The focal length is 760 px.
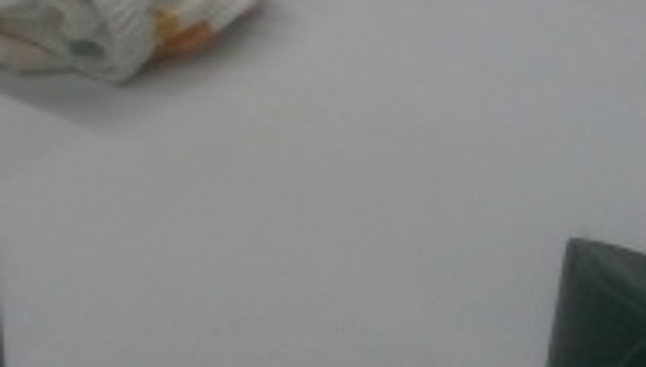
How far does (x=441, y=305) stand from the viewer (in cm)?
20.7

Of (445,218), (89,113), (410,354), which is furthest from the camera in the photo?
(89,113)

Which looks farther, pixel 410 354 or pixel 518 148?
pixel 518 148

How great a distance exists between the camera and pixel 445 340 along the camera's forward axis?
0.645 ft

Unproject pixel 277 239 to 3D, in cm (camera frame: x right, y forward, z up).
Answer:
(-1.4, 22.1, -1.6)

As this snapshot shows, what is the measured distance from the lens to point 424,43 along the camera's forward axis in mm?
344

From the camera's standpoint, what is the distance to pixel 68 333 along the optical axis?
0.180 m

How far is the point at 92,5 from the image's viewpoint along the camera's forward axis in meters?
0.258

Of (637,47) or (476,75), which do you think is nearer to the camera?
(476,75)

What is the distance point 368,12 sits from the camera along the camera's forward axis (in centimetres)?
36.5

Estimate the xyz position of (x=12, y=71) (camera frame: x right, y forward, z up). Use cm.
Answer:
(-12.1, 28.6, 4.4)

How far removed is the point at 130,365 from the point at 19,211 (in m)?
0.070

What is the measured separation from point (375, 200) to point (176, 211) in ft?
0.204

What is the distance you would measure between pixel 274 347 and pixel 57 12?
5.97 inches

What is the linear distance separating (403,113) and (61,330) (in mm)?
156

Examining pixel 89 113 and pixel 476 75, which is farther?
pixel 476 75

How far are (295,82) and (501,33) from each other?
0.364ft

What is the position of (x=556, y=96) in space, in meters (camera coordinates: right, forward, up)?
(0.089, 0.315, 0.033)

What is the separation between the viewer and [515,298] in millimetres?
213

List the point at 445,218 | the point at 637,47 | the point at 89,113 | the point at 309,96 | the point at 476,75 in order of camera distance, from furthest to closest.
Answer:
the point at 637,47 > the point at 476,75 > the point at 309,96 > the point at 89,113 > the point at 445,218

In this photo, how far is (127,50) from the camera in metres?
0.274

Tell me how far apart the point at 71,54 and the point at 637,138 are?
0.682ft

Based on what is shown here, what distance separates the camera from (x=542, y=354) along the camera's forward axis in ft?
0.645
